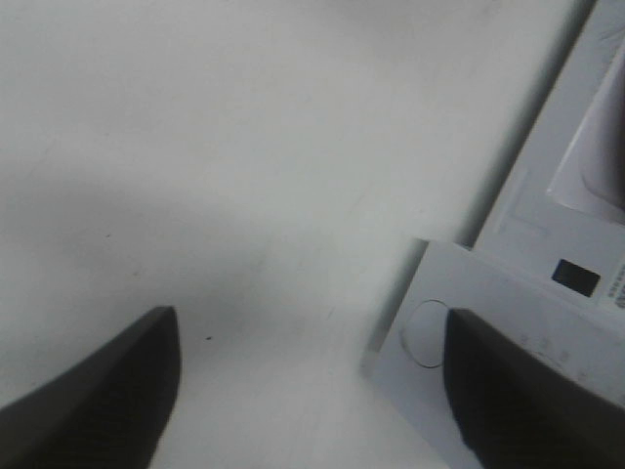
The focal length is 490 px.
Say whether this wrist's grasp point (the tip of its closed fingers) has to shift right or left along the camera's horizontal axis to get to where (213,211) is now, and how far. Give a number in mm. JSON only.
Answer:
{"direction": "left", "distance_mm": 47}

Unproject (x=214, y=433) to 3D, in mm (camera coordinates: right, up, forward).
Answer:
(-54, -120, 271)

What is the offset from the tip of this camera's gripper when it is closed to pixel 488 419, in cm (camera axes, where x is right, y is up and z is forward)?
(3.5, -1.0, -2.2)

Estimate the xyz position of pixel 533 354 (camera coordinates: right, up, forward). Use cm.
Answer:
(9.8, -6.2, 21.9)

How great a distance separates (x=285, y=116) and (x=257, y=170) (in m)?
0.029

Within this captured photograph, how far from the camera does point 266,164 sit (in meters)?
0.234

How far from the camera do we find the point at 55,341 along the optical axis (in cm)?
21.6

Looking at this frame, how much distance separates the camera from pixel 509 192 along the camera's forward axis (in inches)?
10.87

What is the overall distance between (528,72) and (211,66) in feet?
0.616

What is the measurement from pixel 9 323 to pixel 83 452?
164 mm

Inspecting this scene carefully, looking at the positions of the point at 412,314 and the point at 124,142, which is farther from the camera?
the point at 412,314

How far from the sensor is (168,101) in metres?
0.206

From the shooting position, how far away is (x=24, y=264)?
20.1 centimetres

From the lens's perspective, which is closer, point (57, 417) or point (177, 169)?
point (57, 417)

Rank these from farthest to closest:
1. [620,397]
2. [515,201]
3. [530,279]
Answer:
[515,201] → [530,279] → [620,397]

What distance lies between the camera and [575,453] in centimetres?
6.9

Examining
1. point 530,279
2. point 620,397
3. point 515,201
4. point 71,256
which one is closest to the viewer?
point 620,397

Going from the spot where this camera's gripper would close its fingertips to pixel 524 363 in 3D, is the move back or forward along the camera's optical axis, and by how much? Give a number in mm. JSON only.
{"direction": "back", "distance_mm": 28}

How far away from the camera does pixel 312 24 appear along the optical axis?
0.730 ft

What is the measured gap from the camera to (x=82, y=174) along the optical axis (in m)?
0.200

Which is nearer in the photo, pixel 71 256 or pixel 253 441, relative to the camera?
pixel 71 256

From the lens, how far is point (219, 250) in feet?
0.780

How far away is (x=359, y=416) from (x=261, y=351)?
0.315 ft

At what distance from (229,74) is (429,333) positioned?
17.3 cm

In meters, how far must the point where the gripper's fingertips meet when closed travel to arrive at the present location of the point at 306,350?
0.168

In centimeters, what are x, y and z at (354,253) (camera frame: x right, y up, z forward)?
(2.4, -2.2, 27.6)
